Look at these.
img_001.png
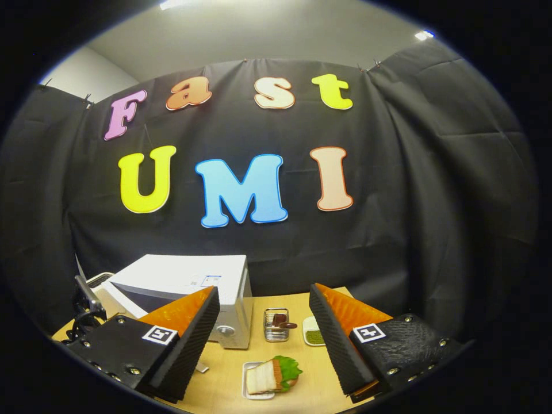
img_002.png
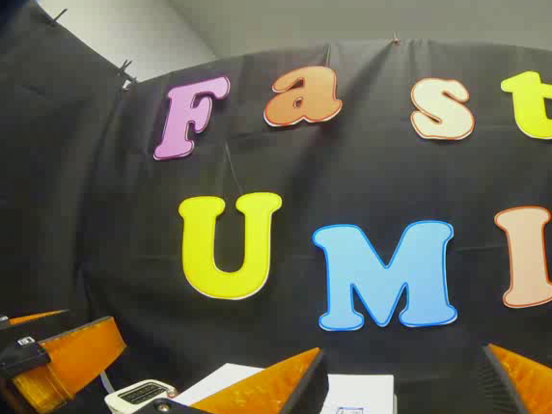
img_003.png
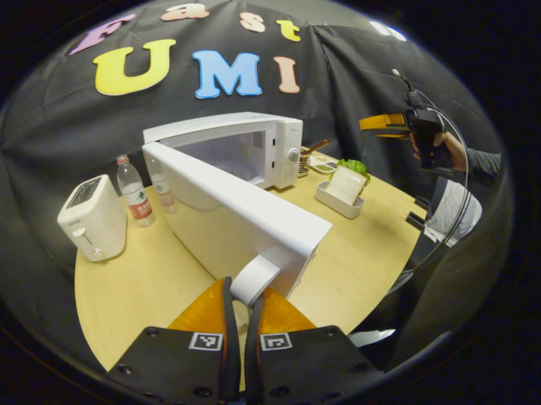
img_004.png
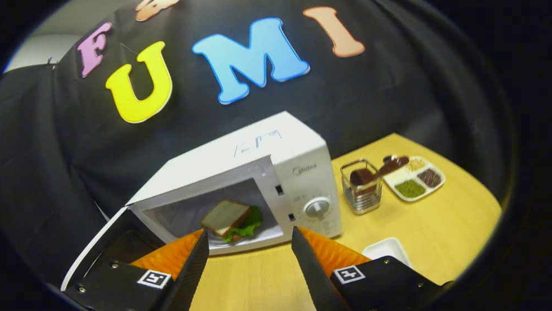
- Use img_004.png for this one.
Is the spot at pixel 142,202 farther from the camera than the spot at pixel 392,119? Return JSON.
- {"result": false}
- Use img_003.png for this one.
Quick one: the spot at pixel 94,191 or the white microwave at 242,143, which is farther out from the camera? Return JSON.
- {"result": "white microwave at 242,143"}
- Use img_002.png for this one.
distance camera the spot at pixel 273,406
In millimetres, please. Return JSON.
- {"result_mm": 93}
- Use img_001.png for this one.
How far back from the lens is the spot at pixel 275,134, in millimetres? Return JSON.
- {"result_mm": 707}
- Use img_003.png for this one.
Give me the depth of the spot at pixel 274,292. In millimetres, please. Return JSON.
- {"result_mm": 114}
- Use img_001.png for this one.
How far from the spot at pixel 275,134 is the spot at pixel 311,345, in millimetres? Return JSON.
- {"result_mm": 865}
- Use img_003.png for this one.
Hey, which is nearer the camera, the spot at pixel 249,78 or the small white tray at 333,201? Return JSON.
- {"result": "small white tray at 333,201"}
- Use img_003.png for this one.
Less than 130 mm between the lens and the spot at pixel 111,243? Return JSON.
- {"result": false}
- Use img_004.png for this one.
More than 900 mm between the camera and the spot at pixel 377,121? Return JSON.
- {"result": false}
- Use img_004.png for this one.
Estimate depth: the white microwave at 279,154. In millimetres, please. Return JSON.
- {"result_mm": 248}
